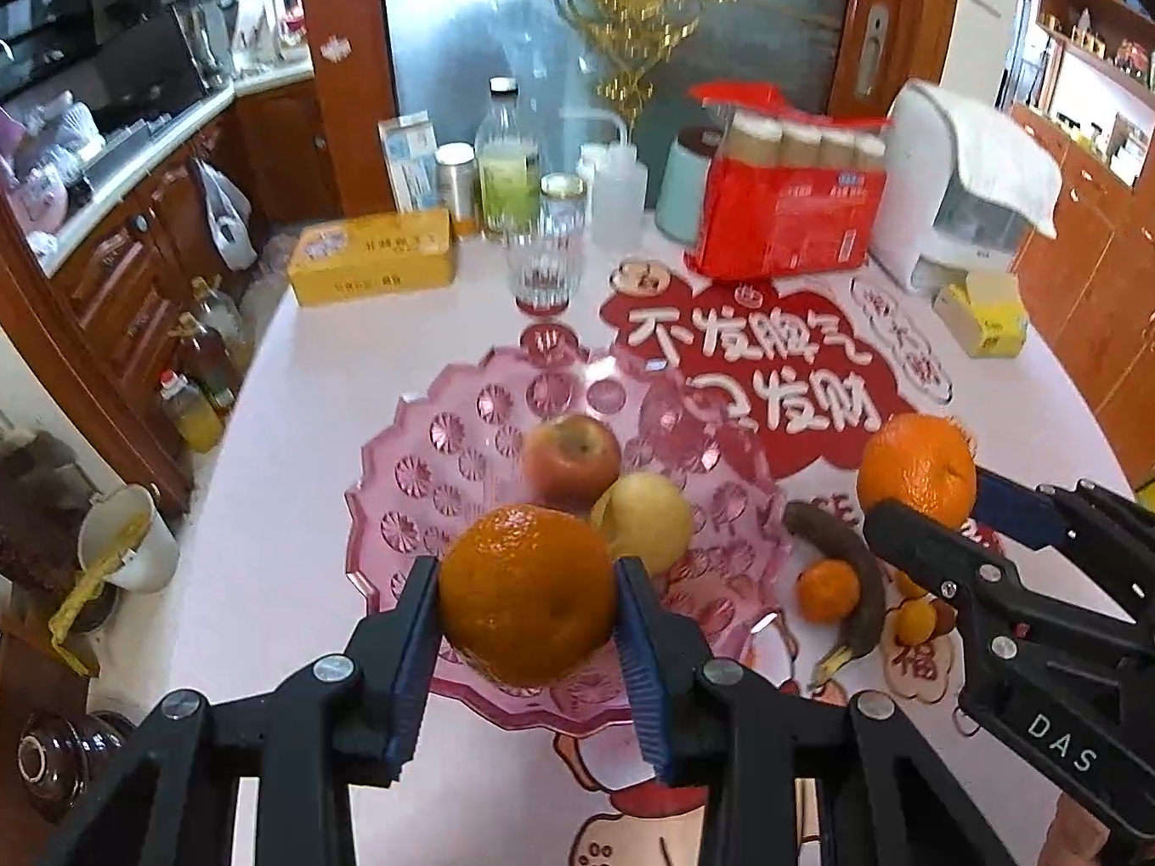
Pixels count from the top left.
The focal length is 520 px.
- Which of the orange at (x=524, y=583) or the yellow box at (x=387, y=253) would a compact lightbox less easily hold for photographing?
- The yellow box.
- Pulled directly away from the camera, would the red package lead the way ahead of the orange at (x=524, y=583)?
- Yes.
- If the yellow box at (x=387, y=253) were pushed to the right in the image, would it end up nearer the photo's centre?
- Yes.
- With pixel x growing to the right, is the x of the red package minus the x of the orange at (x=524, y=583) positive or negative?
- Positive.
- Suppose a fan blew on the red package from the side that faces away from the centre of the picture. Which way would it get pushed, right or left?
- Left.
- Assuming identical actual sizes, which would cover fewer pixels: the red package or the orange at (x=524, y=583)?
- The red package.
